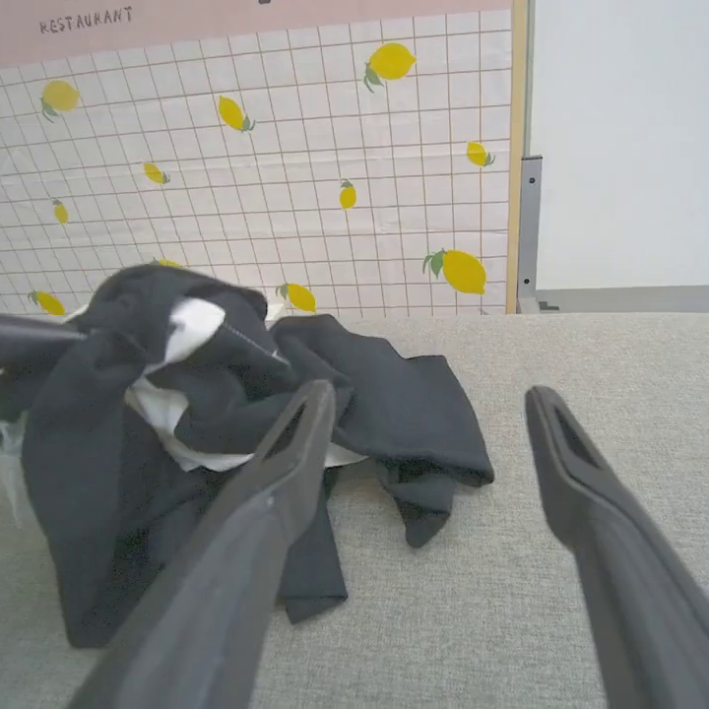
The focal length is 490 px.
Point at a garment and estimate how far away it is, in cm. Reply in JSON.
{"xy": [221, 353], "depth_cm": 22.3}
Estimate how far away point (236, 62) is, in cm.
79.4
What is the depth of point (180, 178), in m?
0.908
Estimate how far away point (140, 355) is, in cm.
19.5
